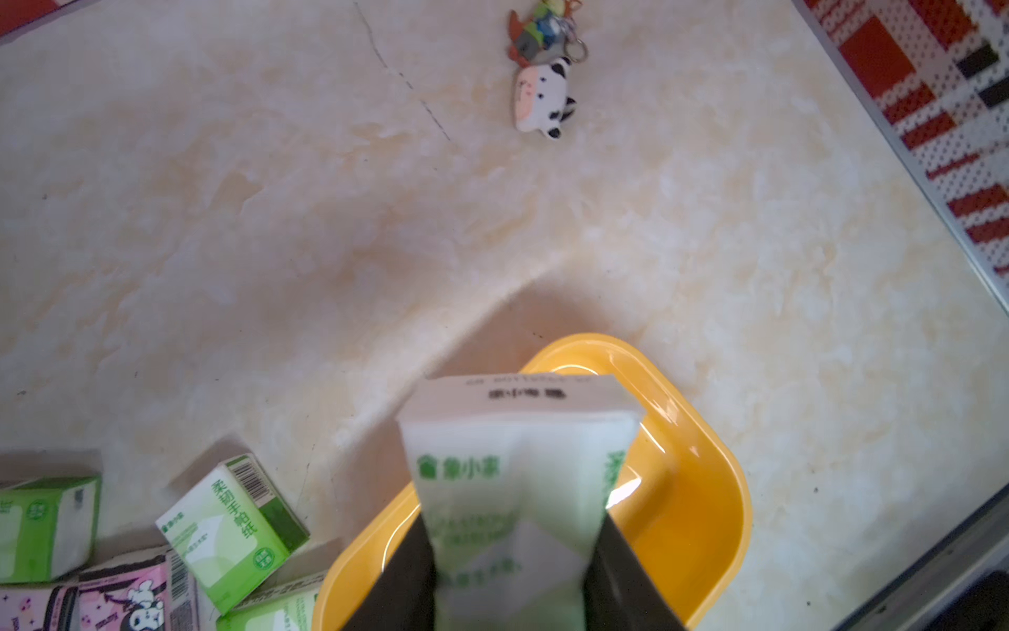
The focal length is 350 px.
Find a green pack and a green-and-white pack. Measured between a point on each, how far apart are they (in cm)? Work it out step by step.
Green pack: at (278, 610), depth ≈ 22.2 cm
Green-and-white pack: at (233, 529), depth ≈ 22.6 cm
Offset in the image plane ≈ 5.6 cm
Depth offset = 22.6 - 22.2 = 0.4 cm
Straight-line distance = √(offset in the image plane² + depth offset²) = √(5.6² + 0.4²) = 5.6 cm
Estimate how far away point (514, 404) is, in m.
0.067
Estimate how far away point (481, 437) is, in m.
0.063
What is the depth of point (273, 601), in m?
0.226
